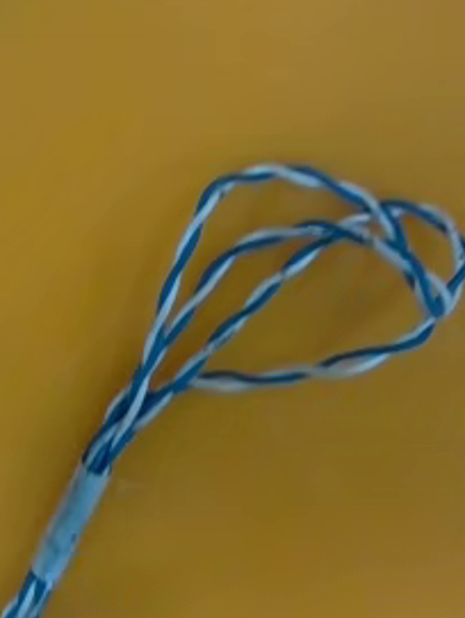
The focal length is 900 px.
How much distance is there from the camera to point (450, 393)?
0.144 metres

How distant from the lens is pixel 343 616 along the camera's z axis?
156 millimetres

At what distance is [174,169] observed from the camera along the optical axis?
0.125m

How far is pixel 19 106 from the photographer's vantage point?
0.119 metres

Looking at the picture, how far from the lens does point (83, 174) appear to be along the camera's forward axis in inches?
4.86

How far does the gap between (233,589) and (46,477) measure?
37mm

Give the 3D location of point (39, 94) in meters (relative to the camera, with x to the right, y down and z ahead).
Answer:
(-0.026, -0.029, 0.119)

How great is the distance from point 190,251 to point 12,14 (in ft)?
0.133

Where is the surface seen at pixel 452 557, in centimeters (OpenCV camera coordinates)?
(3.5, 4.0, 15.4)

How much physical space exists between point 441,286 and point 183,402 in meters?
0.041

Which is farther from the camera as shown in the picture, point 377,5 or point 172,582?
point 172,582

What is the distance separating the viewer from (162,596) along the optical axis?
0.150 m

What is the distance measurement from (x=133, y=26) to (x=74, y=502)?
0.231 ft

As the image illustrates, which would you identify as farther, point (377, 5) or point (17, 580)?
point (17, 580)

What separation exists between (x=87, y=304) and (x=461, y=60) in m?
0.062

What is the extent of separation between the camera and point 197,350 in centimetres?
13.4

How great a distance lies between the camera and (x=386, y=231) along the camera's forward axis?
0.133 meters

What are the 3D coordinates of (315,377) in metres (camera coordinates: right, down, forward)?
(0.012, 0.010, 0.139)

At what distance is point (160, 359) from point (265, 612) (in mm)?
50

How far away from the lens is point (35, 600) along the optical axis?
5.58 inches
